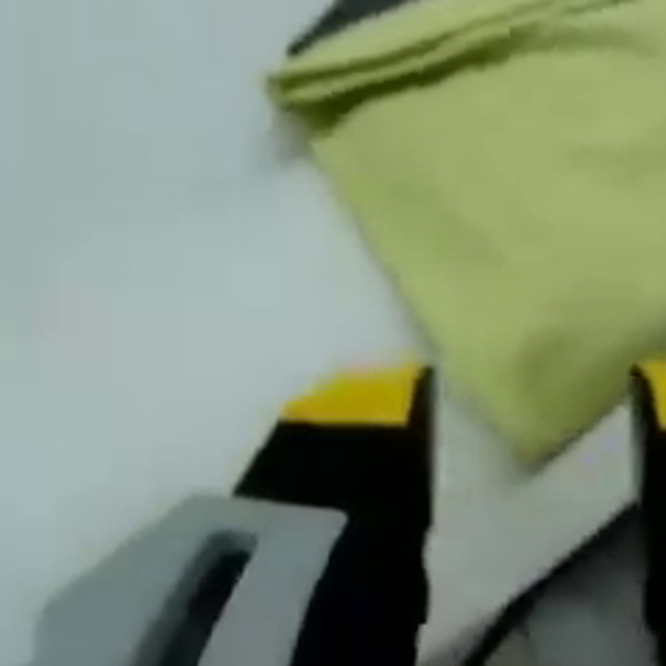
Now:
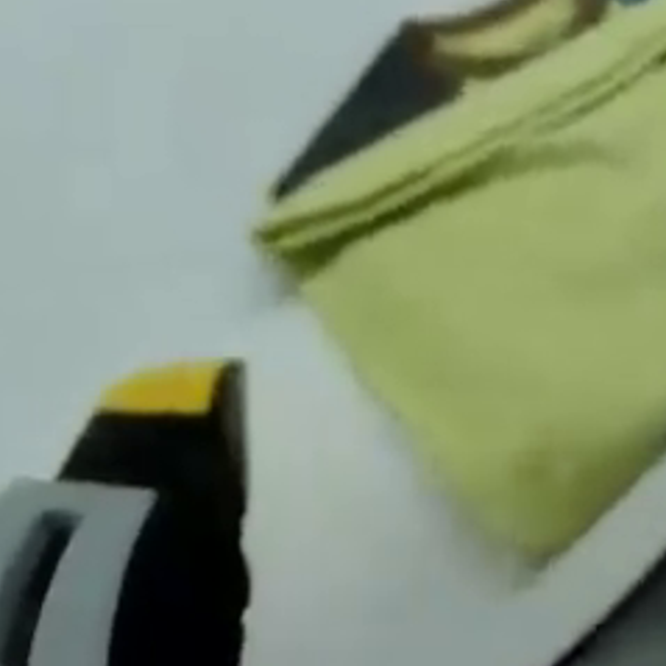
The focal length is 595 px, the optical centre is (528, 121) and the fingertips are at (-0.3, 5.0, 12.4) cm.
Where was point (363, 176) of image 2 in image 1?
[384, 37]
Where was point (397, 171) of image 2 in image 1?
[418, 34]
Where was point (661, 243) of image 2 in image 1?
out of view
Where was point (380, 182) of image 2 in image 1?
[400, 43]
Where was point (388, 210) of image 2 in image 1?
[407, 72]
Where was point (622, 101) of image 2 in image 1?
out of view
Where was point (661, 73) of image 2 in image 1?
out of view
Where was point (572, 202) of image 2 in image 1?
[596, 84]
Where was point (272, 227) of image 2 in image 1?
[287, 76]
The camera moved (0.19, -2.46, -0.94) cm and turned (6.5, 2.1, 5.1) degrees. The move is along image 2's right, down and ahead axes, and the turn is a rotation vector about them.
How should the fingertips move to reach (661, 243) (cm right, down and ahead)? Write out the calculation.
In image 1: out of view, so can't triangulate
Depth: about 24.0 cm
Right of the camera: about 5.6 cm
Down from the camera: about 5.1 cm
From the fingertips = (right, down, depth) - fingertips = (5.6, 5.1, 24.0) - (-0.3, 5.0, 12.4) = (5.9, 0.1, 11.6) cm
Between the fingers? no
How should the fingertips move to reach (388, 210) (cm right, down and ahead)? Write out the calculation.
In image 1: (407, 72)
Lens distortion: small
Without the rotation = (407, 72) rotated by (-6.5, -2.1, -5.1) degrees = (383, 151)
Disparity in y = 151 - 210 = -59 px
Pixels from centre = 151 - 121 = 30 px
Depth = (focal length * move down - pixels from centre * move ahead) / disparity = (595 * (-2.46) - 30 * (-0.94)) / (-59) = (-1463.7 - (-28.2)) / (-59) = -1435.5 / (-59) = 24.3 cm
Right of the camera = (x - centre x) * depth / focal length = (388 - 528) * 24.3 / 595 = -5.7 cm
Down from the camera = (y - centre y) * depth / focal length = (210 - 121) * 24.3 / 595 = 3.6 cm
From the fingertips = (right, down, depth) - fingertips = (-5.7, 3.6, 24.3) - (-0.3, 5.0, 12.4) = (-5.4, -1.4, 11.9) cm
Between the fingers? no
